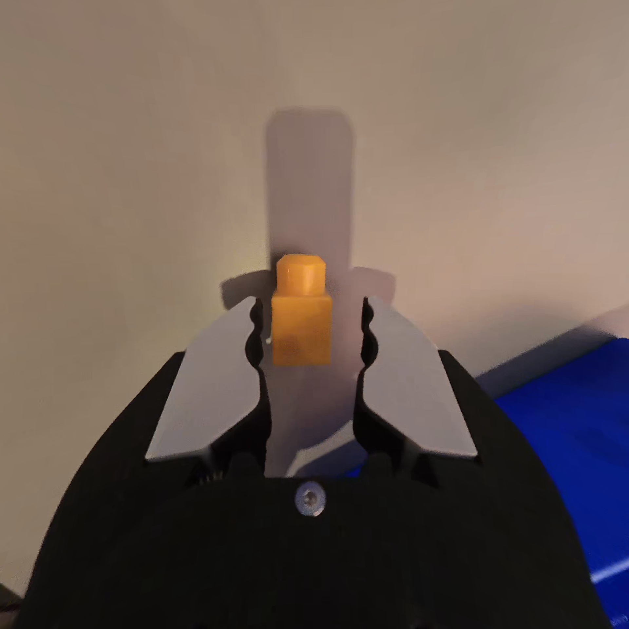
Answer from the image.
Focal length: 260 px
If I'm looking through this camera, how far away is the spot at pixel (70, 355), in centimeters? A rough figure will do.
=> 16
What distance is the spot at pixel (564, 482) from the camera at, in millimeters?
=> 131
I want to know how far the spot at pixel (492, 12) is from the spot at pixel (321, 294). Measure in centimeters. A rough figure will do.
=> 17
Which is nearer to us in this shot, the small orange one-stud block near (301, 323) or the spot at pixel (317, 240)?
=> small orange one-stud block near (301, 323)
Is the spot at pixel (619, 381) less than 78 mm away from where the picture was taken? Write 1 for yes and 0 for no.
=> 0
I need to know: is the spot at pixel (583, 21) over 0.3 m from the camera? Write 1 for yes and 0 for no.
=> 0
